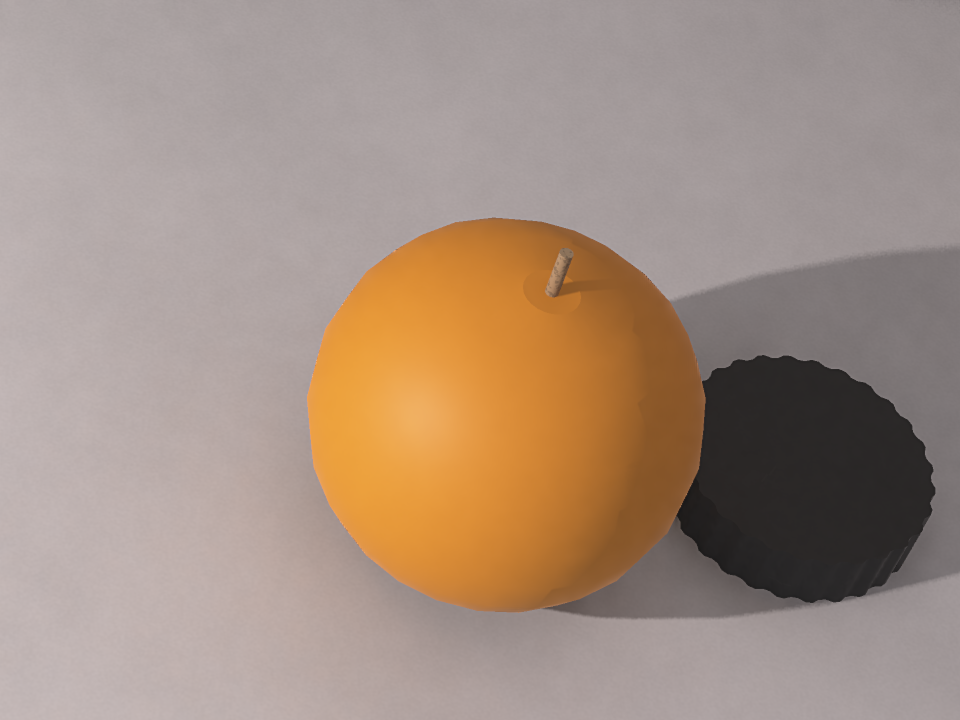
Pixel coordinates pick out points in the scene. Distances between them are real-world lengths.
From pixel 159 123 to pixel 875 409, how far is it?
0.165 m

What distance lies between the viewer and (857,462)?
0.527m

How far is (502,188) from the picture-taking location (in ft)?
1.884

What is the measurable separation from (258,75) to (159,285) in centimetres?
7.0

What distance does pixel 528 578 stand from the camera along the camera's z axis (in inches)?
18.19

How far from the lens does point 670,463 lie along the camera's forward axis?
46.4cm

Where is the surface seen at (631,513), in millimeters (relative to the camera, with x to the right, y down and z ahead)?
(27, 27, 461)

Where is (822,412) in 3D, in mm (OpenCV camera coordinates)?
(70, 11, 534)

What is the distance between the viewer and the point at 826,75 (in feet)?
2.056

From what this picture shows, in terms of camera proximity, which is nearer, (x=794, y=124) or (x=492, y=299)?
(x=492, y=299)

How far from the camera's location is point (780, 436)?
0.527 m

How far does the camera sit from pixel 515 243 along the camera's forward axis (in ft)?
1.536

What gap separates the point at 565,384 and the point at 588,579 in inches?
1.55

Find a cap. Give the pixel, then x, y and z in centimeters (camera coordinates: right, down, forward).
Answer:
(805, 480), at (6.5, 2.4, 52.0)

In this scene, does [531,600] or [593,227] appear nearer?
[531,600]

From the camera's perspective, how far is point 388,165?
0.571 metres

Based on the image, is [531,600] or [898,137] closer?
[531,600]

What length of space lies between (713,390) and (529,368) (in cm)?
9.0
